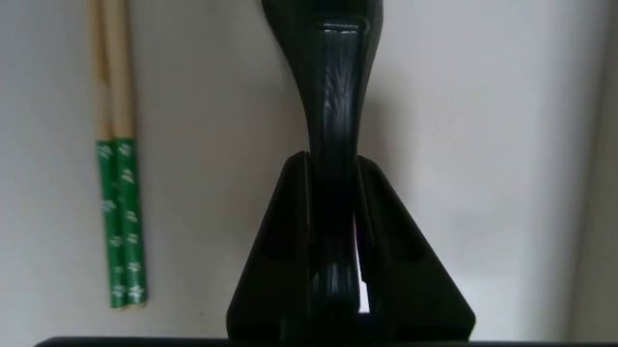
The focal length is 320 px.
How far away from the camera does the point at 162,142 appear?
5.39 inches

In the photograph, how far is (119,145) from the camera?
0.430ft

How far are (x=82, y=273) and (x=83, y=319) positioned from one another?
0.026 m

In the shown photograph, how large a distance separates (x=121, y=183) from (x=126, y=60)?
0.172 feet

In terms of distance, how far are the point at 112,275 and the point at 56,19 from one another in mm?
109

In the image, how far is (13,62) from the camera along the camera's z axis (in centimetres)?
12.6

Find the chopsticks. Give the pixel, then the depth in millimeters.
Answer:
[119,153], 131 millimeters

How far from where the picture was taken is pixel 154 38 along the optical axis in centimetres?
12.9

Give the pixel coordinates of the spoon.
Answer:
(328, 87)

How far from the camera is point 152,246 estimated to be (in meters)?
0.146

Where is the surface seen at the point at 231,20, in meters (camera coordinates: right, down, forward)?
(-0.031, -0.063, 0.128)

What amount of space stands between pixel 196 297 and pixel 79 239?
0.060 m

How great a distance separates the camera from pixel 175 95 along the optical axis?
0.439 ft

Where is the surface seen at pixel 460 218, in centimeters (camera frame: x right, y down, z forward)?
(7.4, 2.2, 14.9)

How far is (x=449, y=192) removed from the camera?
146 mm

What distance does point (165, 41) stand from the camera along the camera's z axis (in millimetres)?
130
